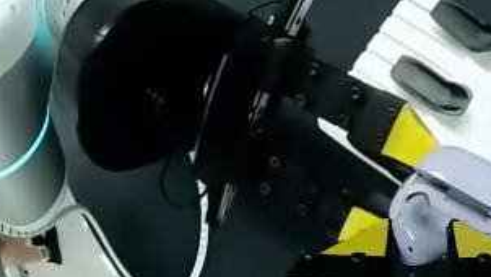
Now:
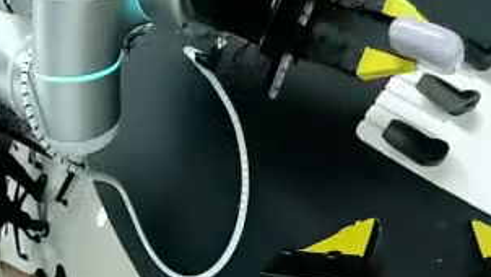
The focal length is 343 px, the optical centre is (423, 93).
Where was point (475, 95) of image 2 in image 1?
[466, 95]
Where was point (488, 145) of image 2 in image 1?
[477, 151]
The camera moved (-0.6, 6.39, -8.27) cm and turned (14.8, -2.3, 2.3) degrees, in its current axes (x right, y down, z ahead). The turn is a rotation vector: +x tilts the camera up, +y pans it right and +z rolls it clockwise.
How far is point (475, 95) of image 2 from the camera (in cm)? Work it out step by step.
Same point in image 1: (466, 95)
Lens distortion: small
Corrected for the turn = (466, 95) rotated by (-14.8, 2.3, -2.3) degrees = (484, 184)
Disparity in y = 184 - 95 = 89 px
Pixels from centre = 184 - 93 = 91 px
Depth = (focal length * move down - pixels from centre * move ahead) / disparity = (343 * 6.39 - 91 * (-8.27)) / 89 = (2191.77 - (-752.57)) / 89 = 2944.34 / 89 = 33.1 cm
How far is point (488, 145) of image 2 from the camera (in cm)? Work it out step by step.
Same point in image 1: (477, 151)
Lens distortion: small
Corrected for the turn = (477, 151) rotated by (-14.8, 2.3, -2.3) degrees = (501, 247)
Disparity in y = 247 - 145 = 102 px
Pixels from centre = 247 - 93 = 154 px
Depth = (focal length * move down - pixels from centre * move ahead) / disparity = (343 * 6.39 - 154 * (-8.27)) / 102 = (2191.77 - (-1273.58)) / 102 = 3465.35 / 102 = 34.0 cm
